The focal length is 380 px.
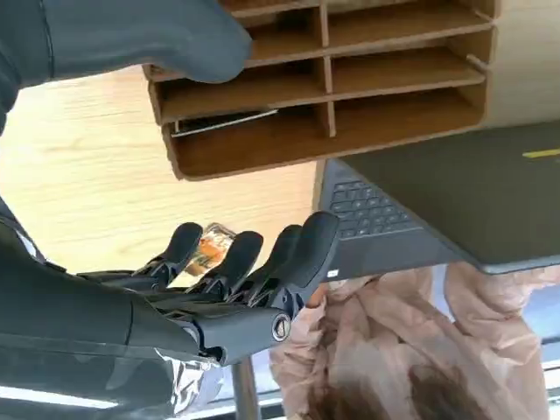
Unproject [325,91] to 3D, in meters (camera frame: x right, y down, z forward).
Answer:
(0.027, -0.072, 0.232)

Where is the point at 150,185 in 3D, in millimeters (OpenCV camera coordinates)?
(-142, -27, 404)

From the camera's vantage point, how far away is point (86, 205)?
40.2cm

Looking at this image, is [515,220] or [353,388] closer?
[515,220]

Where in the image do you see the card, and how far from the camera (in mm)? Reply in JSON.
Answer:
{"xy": [209, 246], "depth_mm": 486}

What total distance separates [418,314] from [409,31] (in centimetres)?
65.3

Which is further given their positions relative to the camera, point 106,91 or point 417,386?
point 417,386

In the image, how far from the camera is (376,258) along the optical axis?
1.888 ft

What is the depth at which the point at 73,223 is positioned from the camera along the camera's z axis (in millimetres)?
416

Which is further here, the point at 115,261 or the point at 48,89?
the point at 115,261

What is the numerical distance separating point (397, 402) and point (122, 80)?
64.6cm

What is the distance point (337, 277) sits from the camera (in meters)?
0.590

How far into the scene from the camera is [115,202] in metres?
0.409

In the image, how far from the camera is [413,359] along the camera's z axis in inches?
27.16

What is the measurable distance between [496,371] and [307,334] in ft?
1.075

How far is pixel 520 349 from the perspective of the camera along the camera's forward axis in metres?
0.678

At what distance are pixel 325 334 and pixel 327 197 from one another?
0.466m

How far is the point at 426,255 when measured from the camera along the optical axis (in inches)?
23.65
